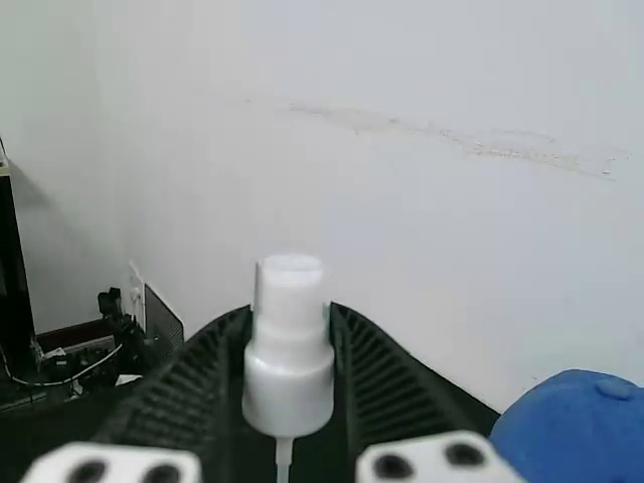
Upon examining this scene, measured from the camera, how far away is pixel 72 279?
1572mm

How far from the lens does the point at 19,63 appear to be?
1.31 meters

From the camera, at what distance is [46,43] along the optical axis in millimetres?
1285

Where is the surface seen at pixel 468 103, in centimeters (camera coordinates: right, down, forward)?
(13.6, -11.9, 40.9)

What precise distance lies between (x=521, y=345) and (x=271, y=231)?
0.41m

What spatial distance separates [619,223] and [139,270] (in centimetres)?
122.9

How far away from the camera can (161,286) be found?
3.868 ft

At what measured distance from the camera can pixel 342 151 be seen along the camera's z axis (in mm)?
550

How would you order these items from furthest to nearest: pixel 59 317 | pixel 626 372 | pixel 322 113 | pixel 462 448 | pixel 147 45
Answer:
pixel 59 317 > pixel 147 45 > pixel 322 113 > pixel 626 372 > pixel 462 448

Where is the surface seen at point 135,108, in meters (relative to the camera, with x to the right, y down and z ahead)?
(-0.441, -0.314, 1.119)

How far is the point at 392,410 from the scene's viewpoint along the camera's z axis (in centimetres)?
9.1

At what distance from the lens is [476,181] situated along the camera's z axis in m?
0.41

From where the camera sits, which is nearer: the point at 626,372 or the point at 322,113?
the point at 626,372

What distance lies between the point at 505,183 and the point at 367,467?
36.5 centimetres

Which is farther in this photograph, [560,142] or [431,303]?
[431,303]

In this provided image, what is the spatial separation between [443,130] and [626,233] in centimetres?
17.7

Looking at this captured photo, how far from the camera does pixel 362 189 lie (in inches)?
20.94

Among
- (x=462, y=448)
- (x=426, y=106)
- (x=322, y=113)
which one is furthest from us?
(x=322, y=113)

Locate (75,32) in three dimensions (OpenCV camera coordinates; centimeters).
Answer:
(-66.3, -56.3, 126.5)

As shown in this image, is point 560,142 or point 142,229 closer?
point 560,142

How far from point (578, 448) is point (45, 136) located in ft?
5.09

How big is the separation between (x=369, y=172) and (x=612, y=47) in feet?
0.84

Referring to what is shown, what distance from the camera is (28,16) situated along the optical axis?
1259 mm
